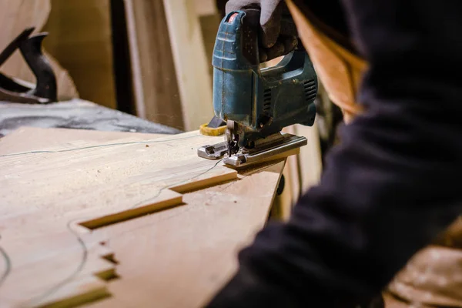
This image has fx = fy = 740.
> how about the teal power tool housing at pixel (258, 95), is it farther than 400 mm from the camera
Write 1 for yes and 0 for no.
1
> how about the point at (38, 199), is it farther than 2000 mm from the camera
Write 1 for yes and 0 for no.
0
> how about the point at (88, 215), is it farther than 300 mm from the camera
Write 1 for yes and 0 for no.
1
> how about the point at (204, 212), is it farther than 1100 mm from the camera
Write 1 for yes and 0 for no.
0
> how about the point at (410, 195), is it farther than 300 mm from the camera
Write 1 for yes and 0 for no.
1
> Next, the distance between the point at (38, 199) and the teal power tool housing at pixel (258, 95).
approximately 12.1 in
